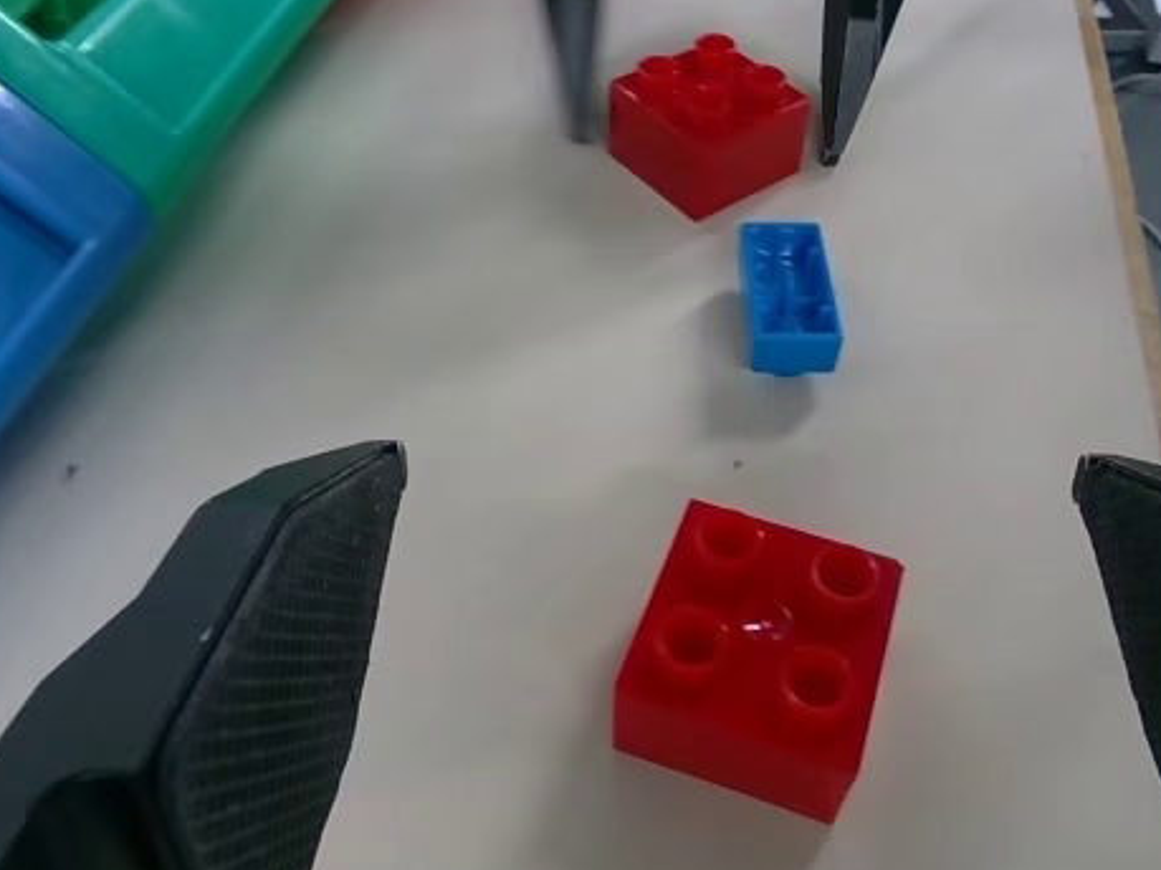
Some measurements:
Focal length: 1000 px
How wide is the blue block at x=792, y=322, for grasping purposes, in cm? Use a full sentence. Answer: The blue block at x=792, y=322 is approximately 1.6cm in width.
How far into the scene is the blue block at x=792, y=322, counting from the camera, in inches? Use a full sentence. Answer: The range from the camera to the blue block at x=792, y=322 is 7.0in.
